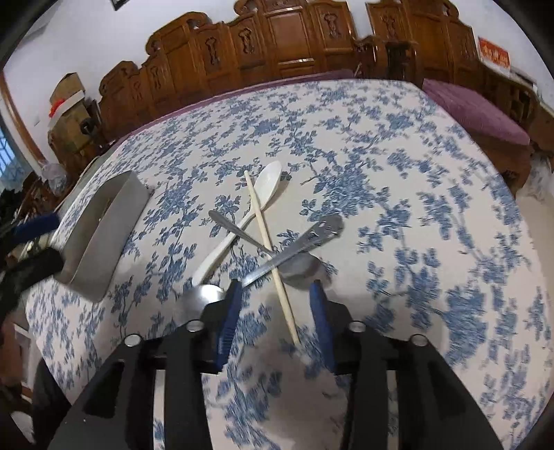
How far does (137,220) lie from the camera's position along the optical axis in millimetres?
279

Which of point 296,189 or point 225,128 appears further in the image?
point 225,128

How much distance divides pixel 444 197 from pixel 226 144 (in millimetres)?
331

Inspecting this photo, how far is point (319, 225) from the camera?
192 millimetres

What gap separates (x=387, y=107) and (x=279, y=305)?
39.4 cm

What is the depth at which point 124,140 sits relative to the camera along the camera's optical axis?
122.7cm

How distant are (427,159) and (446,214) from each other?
0.094 m

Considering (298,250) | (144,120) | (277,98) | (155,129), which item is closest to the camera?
(298,250)

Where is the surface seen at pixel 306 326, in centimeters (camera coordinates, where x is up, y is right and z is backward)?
(-6.7, 2.2, -14.3)

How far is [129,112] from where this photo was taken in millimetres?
1229

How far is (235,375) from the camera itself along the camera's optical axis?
0.130 meters

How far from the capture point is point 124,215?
0.253m

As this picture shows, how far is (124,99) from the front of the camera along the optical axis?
1150mm

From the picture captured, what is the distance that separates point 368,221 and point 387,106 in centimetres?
29.3

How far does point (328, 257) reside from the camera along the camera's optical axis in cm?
17.1

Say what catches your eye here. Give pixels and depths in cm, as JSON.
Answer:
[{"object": "smiley handle", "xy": [312, 235], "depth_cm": 18.6}, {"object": "grey metal box", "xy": [104, 235], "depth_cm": 21.7}, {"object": "wooden chopstick", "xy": [267, 242], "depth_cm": 19.5}, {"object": "white plastic spoon", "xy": [269, 179], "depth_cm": 22.8}]

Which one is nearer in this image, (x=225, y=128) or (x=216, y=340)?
(x=216, y=340)

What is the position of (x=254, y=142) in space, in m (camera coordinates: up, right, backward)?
(0.146, -0.034, -0.317)
